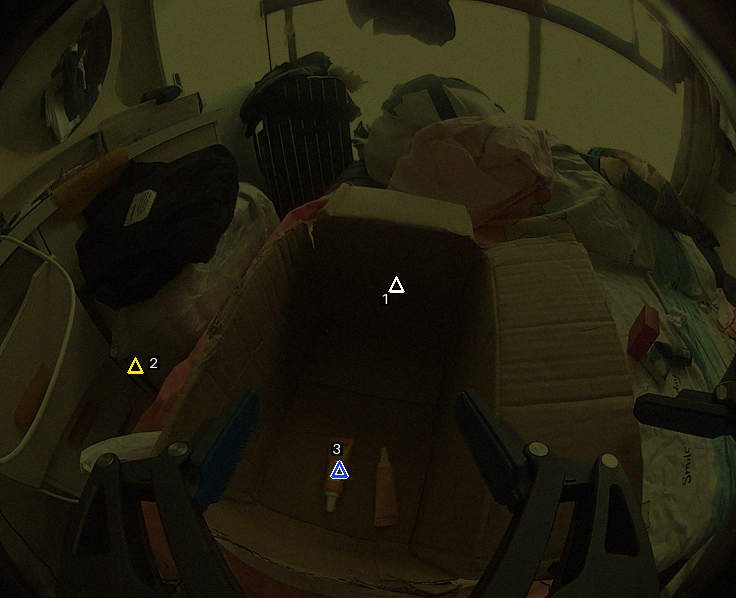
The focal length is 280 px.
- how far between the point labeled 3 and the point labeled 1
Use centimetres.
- ~18.5 cm
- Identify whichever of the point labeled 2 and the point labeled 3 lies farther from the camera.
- the point labeled 2
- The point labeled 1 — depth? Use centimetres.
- ~27.6 cm
